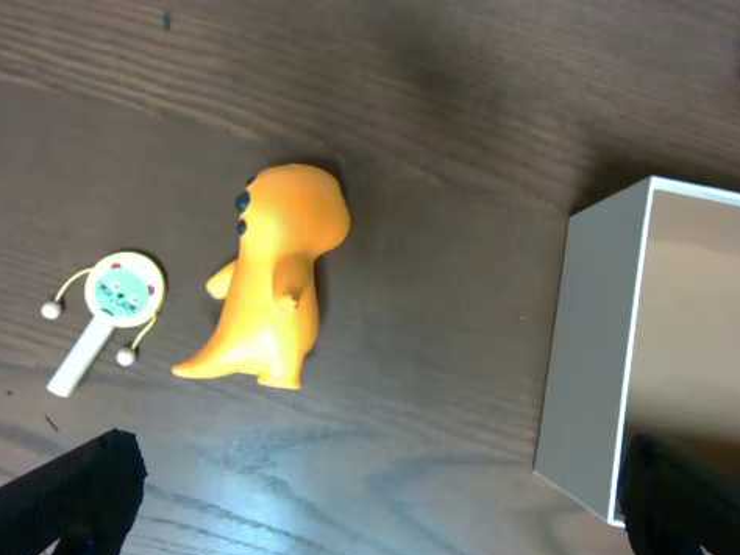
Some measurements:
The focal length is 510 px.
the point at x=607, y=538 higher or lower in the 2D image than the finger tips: lower
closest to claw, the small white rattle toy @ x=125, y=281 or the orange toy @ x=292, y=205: orange toy
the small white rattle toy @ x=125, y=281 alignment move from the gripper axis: 16.6 cm to the left and 7.6 cm down
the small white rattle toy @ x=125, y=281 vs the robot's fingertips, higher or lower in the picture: higher
